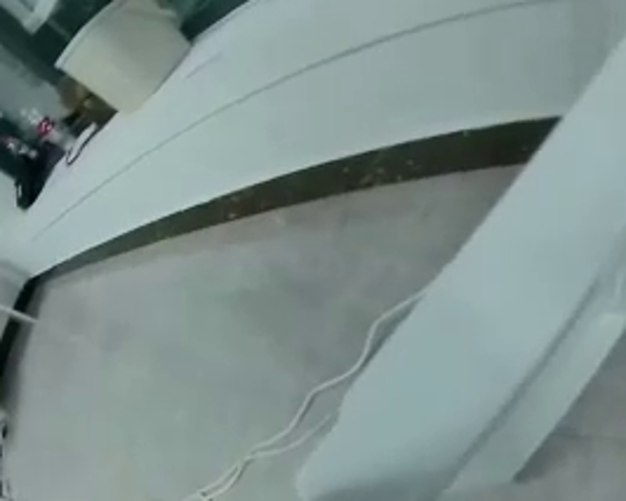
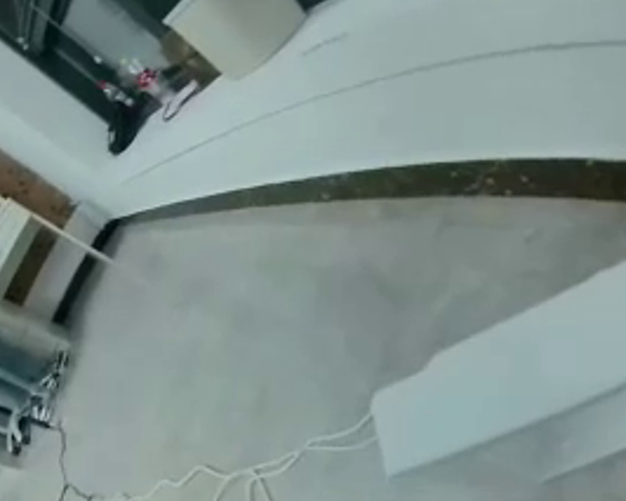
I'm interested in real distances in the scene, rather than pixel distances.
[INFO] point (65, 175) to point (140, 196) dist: 660mm
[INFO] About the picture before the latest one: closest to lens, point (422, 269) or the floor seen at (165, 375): Point (422, 269)
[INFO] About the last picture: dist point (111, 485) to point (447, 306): 1131mm
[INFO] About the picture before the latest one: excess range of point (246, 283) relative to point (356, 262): 154mm
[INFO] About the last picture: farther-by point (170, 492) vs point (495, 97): 242mm
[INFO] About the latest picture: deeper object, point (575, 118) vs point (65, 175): Point (65, 175)
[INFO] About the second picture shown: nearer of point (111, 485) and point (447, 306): Point (447, 306)
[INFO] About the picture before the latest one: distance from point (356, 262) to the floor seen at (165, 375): 551mm
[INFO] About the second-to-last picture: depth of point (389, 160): 671mm
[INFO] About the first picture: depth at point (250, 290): 789mm
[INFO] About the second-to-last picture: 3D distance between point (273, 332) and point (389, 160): 397mm
